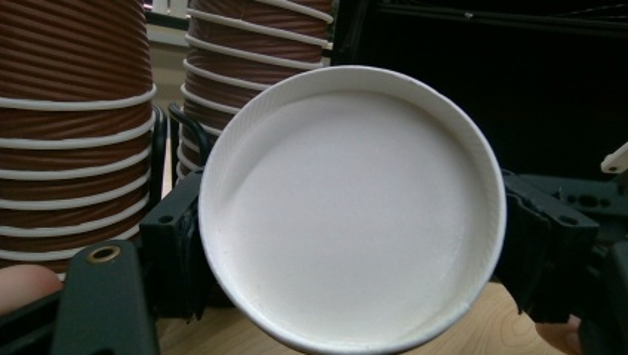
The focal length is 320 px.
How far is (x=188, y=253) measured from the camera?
76 millimetres

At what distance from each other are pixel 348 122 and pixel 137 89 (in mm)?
114

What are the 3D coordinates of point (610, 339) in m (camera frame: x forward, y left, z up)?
(0.064, -0.059, -0.032)

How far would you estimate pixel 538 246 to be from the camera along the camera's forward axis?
2.95 inches

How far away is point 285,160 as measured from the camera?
0.09m

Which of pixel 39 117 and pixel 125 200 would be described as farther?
pixel 125 200

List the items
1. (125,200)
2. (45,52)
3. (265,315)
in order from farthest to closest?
1. (125,200)
2. (45,52)
3. (265,315)

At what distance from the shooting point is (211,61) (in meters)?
0.18

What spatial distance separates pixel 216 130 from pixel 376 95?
12.1 centimetres

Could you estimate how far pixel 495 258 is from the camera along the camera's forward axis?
0.07 m

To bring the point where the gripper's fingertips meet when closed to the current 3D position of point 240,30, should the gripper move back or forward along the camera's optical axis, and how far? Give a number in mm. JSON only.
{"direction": "forward", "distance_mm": 57}

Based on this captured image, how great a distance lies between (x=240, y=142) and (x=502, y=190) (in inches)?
2.76

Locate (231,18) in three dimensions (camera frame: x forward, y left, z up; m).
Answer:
(0.169, 0.043, 0.084)

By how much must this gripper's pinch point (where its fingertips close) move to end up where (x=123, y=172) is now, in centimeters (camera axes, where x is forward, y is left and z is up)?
(4.5, 10.4, 1.0)

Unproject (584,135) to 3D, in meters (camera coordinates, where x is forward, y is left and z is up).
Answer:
(0.838, -0.710, 0.112)

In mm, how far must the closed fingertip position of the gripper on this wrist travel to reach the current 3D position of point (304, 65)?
107

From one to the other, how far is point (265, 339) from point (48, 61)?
0.19 metres

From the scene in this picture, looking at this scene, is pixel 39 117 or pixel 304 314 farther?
pixel 39 117

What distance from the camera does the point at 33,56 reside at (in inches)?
4.67

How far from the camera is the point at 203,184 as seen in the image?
0.08m

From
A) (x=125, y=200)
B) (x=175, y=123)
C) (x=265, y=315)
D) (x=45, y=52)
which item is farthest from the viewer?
(x=175, y=123)

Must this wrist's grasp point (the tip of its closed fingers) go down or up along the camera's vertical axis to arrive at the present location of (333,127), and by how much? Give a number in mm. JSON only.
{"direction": "up", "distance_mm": 22}

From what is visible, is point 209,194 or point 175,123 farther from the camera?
point 175,123

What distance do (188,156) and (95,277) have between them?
0.496 feet

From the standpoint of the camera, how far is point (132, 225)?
0.572 ft

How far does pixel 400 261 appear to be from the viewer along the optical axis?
8.3 centimetres

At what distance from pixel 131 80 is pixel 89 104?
2.3 centimetres
